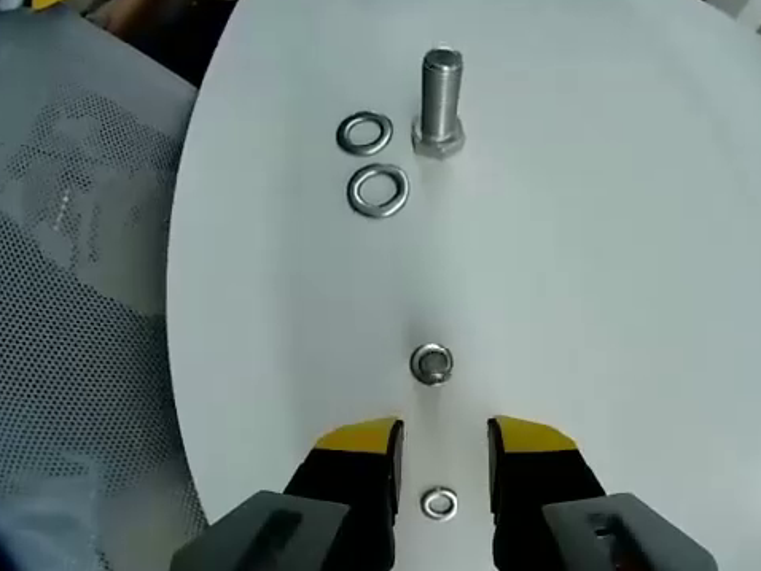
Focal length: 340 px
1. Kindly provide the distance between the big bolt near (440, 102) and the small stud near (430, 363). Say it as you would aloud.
Five inches
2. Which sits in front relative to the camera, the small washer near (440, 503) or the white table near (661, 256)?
The small washer
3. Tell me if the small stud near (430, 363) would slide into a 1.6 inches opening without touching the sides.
Yes
